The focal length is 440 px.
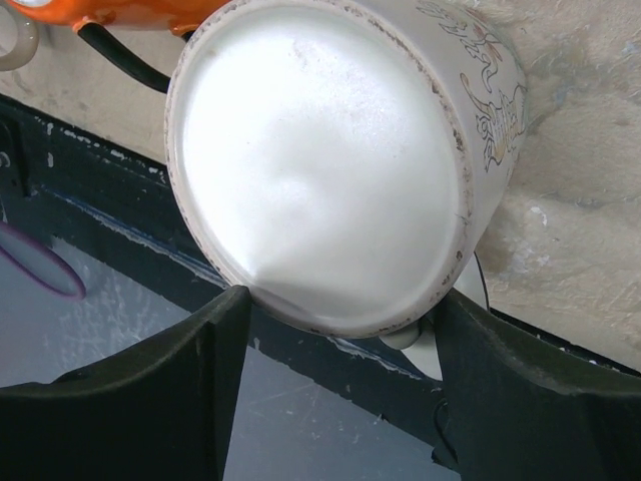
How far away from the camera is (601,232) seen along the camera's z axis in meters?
0.187

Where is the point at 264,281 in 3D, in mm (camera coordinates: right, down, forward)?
(-17, 13, 139)

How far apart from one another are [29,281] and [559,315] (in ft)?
1.662

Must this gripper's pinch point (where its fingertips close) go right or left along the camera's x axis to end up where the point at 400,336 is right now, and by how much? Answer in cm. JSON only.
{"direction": "right", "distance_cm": 1.8}

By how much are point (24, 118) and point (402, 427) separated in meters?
0.379

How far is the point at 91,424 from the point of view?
0.183 ft

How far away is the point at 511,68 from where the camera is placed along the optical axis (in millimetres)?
150

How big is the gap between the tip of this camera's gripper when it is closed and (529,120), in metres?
0.114

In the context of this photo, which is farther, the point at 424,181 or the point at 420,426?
the point at 420,426

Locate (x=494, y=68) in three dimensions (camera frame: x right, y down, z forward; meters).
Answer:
(0.051, -0.051, 0.125)

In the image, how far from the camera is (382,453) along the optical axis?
0.311 metres

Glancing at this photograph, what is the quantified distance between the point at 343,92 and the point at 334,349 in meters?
0.216

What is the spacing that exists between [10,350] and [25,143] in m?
0.353

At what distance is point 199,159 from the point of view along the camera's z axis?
135mm

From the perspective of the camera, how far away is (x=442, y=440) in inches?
10.81

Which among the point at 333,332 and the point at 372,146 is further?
the point at 333,332

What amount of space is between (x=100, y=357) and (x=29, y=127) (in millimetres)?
237

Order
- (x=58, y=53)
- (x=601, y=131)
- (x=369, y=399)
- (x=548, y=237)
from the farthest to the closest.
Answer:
(x=58, y=53), (x=369, y=399), (x=548, y=237), (x=601, y=131)

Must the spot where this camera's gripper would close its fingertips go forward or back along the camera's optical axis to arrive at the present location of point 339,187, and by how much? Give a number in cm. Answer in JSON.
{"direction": "back", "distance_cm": 3.5}

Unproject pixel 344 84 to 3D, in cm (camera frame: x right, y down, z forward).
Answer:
(0.6, -3.7, 10.3)

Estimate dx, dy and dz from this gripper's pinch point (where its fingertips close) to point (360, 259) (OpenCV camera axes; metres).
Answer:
(0.003, -0.013, -0.030)

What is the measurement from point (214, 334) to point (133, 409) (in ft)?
0.126

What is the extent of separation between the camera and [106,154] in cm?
33.4

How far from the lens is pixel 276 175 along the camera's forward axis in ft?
0.404

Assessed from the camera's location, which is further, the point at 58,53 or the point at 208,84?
the point at 58,53

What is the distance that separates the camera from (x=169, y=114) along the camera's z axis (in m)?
0.134

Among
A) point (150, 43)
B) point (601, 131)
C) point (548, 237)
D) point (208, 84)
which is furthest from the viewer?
point (150, 43)
